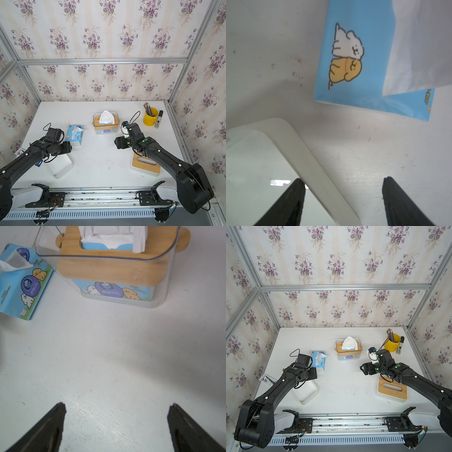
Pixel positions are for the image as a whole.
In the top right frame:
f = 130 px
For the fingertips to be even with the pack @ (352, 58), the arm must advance 0.03 m.
